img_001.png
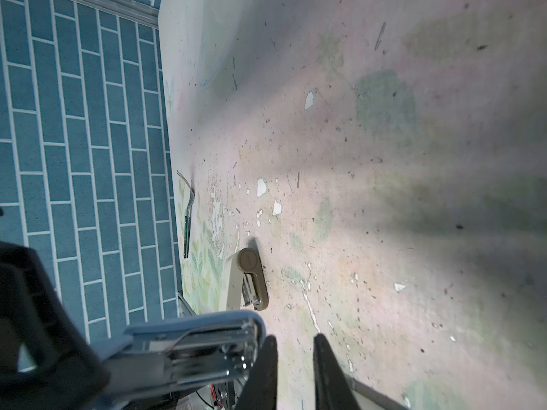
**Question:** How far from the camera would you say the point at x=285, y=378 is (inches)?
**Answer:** Approx. 9.1 inches

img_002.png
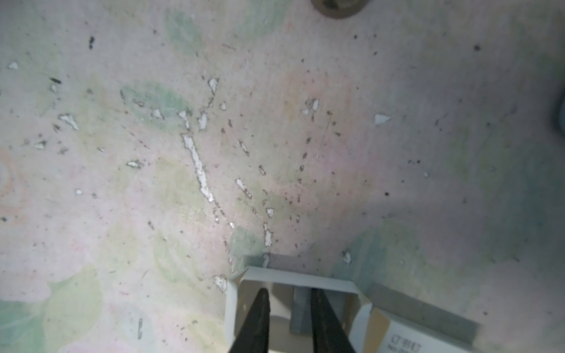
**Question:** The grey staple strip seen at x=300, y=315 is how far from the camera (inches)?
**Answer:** Approx. 3.9 inches

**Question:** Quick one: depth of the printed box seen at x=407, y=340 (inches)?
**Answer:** Approx. 3.4 inches

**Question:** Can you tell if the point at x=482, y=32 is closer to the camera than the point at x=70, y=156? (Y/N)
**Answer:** Y

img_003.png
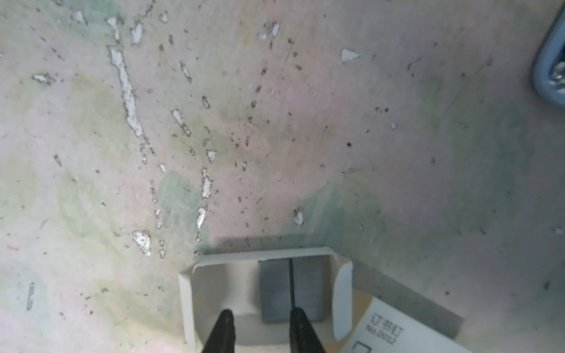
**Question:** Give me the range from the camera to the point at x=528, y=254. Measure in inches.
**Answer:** Approx. 4.7 inches

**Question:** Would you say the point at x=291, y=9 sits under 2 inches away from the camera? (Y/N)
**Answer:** N

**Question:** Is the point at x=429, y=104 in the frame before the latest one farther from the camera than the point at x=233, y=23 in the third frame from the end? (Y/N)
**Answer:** N

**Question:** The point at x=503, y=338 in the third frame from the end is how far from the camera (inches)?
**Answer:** Approx. 3.4 inches

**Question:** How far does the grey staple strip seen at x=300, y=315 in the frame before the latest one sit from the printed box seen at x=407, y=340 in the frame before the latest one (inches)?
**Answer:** Approx. 1.9 inches

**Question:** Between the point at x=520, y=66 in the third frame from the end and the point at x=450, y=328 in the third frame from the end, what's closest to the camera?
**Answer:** The point at x=520, y=66 in the third frame from the end

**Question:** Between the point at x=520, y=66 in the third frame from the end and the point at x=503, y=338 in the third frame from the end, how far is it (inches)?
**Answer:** Approx. 4.0 inches

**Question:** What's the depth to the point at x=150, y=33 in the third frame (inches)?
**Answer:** Approx. 3.7 inches

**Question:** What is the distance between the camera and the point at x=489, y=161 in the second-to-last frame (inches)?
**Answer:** Approx. 3.5 inches

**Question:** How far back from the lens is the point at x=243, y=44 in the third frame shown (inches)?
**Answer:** Approx. 3.8 inches

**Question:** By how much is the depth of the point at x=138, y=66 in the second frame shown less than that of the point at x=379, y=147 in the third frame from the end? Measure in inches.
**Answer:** 1.5 inches

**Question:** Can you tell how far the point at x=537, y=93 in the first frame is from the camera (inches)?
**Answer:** Approx. 3.1 inches

